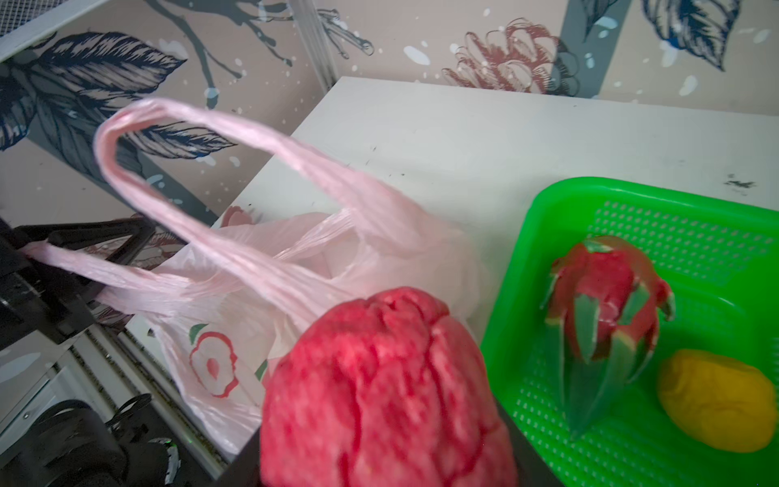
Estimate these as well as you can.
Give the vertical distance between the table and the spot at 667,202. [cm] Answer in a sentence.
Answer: It's 9.6 cm up.
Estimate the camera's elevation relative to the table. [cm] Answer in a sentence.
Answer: The camera is at 36.4 cm.
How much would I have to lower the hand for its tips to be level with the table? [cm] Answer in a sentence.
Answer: I'd estimate 26.1 cm.
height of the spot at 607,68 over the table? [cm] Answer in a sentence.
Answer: Its height is 4.0 cm.
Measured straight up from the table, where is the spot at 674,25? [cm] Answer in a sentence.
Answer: Its height is 9.9 cm.
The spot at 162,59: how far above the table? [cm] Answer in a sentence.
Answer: Its height is 21.5 cm.
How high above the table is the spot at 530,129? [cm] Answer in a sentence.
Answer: Its height is 0.0 cm.
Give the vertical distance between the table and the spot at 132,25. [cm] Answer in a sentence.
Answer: Its height is 26.5 cm.
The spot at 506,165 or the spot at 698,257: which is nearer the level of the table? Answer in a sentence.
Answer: The spot at 506,165 is lower.
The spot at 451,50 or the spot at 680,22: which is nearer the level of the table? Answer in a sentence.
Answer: The spot at 451,50 is lower.
